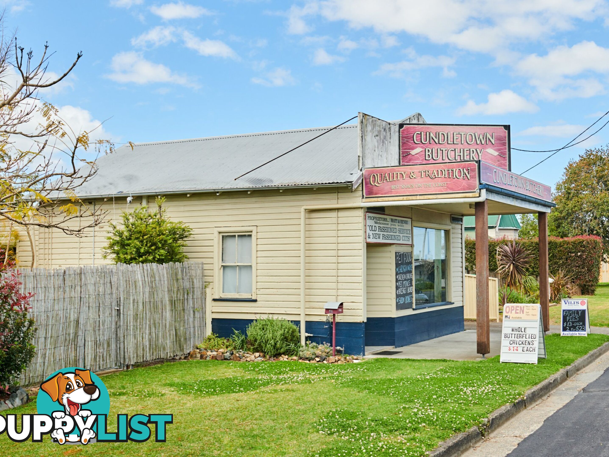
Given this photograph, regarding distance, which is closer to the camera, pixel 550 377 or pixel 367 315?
pixel 550 377

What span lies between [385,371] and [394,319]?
3.48m

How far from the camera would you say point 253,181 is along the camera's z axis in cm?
1446

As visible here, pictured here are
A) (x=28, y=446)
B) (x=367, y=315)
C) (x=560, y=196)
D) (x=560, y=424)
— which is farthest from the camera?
(x=560, y=196)

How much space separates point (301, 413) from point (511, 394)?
10.1 feet

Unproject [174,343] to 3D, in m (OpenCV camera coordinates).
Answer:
(-2.73, 2.42, 13.47)

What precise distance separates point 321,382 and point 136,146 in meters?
12.1

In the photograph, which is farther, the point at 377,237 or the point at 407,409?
the point at 377,237

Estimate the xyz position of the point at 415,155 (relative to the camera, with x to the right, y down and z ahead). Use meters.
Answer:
(2.65, -1.74, 15.27)

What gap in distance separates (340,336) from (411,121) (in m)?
6.28

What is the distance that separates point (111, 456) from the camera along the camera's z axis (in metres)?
6.26

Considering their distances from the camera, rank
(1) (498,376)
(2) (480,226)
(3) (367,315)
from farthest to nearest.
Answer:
(3) (367,315)
(2) (480,226)
(1) (498,376)

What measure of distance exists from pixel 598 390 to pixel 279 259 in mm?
6822

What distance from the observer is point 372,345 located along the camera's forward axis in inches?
574

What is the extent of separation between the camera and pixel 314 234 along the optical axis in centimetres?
1367

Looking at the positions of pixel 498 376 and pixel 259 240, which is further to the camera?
pixel 259 240

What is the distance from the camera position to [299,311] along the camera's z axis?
1373 cm

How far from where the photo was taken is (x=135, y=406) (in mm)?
8692

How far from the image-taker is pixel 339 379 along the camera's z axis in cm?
1031

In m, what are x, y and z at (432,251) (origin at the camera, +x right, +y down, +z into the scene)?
(3.35, 0.60, 16.68)

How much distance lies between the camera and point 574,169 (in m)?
44.3

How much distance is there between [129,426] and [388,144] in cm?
1000

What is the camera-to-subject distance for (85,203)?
16510mm
